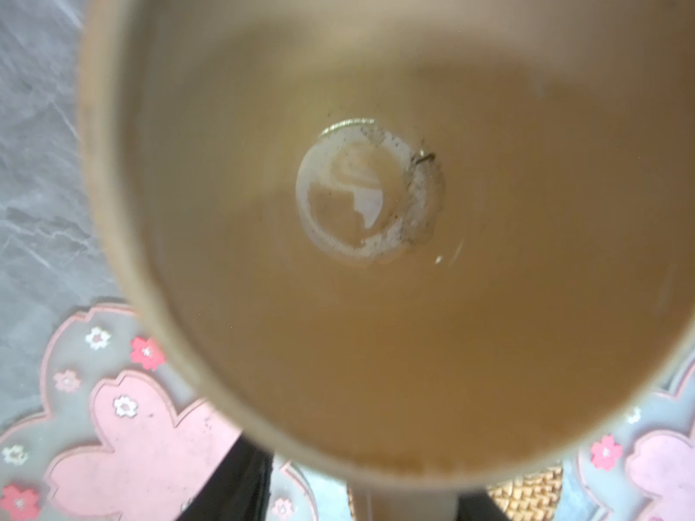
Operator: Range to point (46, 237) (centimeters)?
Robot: 12.1
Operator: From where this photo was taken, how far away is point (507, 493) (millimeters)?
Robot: 149
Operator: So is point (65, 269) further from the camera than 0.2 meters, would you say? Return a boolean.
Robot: False
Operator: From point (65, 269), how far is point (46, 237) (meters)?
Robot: 0.014
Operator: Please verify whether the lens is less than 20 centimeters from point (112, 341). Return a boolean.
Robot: True
